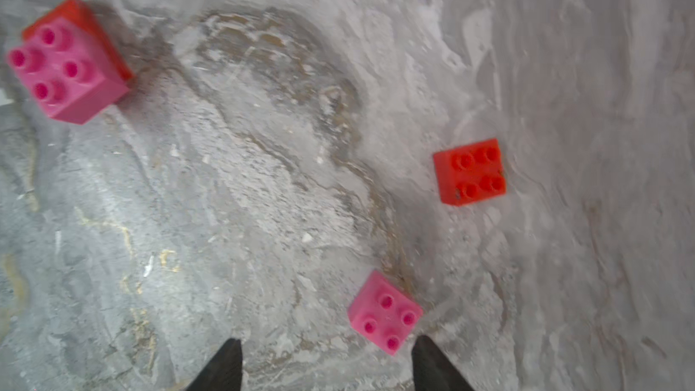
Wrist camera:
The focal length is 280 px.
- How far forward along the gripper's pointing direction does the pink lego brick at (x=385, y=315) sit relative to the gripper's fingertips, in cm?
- 5.7 cm.
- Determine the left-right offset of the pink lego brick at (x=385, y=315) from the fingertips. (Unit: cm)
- 3.1 cm right.
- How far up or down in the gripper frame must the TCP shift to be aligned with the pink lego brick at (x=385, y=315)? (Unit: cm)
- 4.7 cm down.
